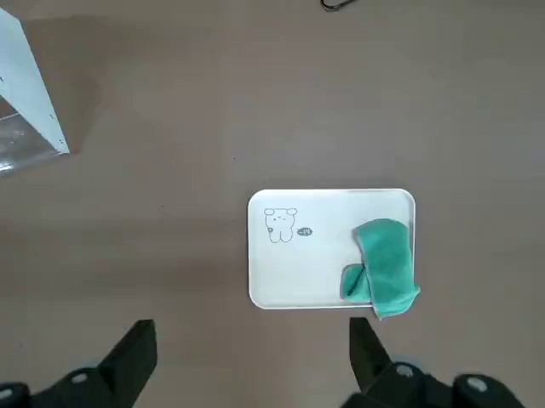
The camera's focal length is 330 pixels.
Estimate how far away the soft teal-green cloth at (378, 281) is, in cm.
59.5
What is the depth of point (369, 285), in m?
0.60
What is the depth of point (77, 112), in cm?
57.7
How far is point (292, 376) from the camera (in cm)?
62.3
